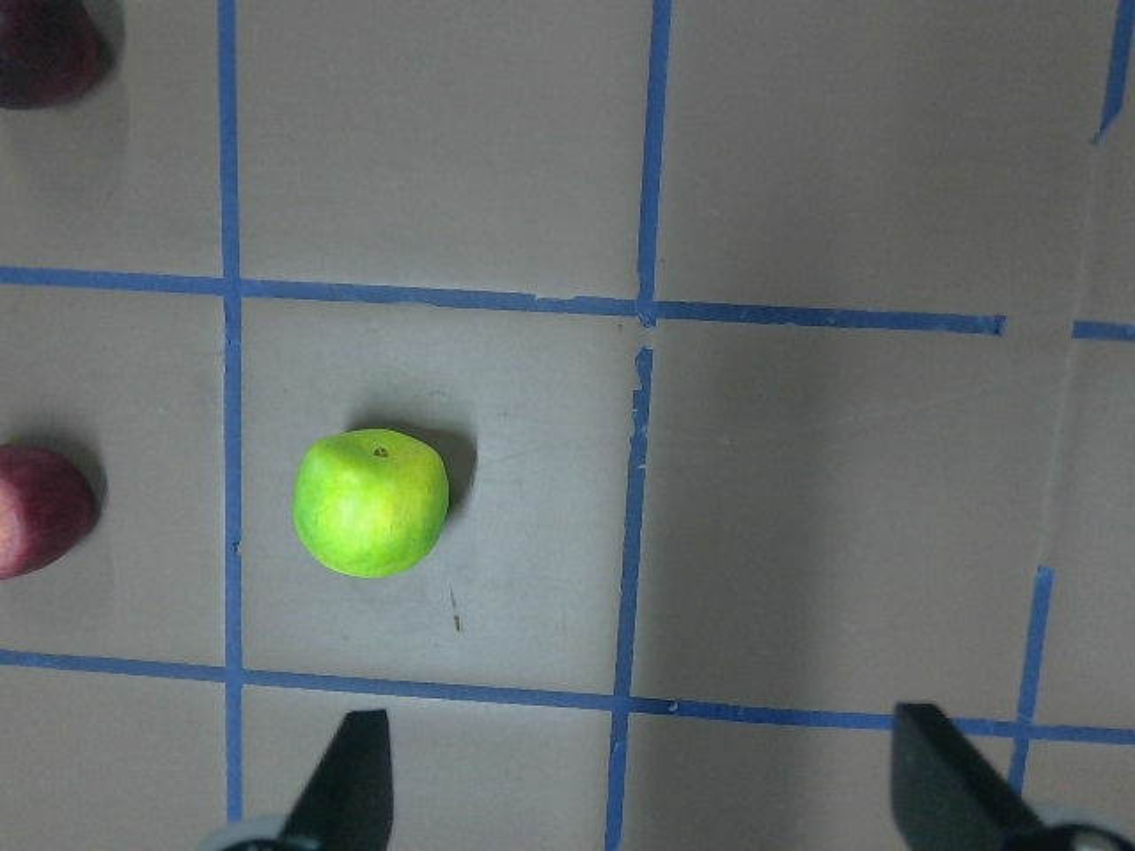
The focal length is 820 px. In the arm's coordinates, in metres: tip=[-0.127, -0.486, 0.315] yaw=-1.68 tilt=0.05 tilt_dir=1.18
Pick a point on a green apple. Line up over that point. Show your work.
Green apple: pixel (373, 486)
Where the gripper would land: (623, 472)
Gap right in the picture ≈ -0.125 m
Gap up in the picture ≈ 0.006 m
Picture right, in the arm's axes = (cos(yaw), sin(yaw)) = (cos(-1.68), sin(-1.68)) = (-0.109, -0.994)
Picture up, in the arm's axes = (-sin(yaw), cos(yaw)) = (0.994, -0.109)
Move = gap right × picture right + gap up × picture up = -0.125 × (-0.109, -0.994) + 0.006 × (0.994, -0.109) = (0.020, 0.124) m
Target = tip + move = (-0.127, -0.486) + (0.020, 0.124) = (-0.107, -0.362) m
Length of the move = √(0.020² + 0.124²) = 0.126 m
Lined up before moving (within 0.02 m)? 0.126 ≥ 0.02, so no
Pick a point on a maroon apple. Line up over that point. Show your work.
Maroon apple: pixel (48, 509)
Where the gripper would land: (623, 472)
Gap right in the picture ≈ -0.319 m
Gap up in the picture ≈ -0.010 m
Picture right, in the arm's axes = (cos(yaw), sin(yaw)) = (cos(-1.68), sin(-1.68)) = (-0.109, -0.994)
Picture up, in the arm's axes = (-sin(yaw), cos(yaw)) = (0.994, -0.109)
Move = gap right × picture right + gap up × picture up = -0.319 × (-0.109, -0.994) + (-0.010) × (0.994, -0.109) = (0.025, 0.318) m
Target = tip + move = (-0.127, -0.486) + (0.025, 0.318) = (-0.102, -0.168) m
Length of the move = √(0.025² + 0.318²) = 0.319 m
Lined up before moving (within 0.02 m)? 0.319 ≥ 0.02, so no
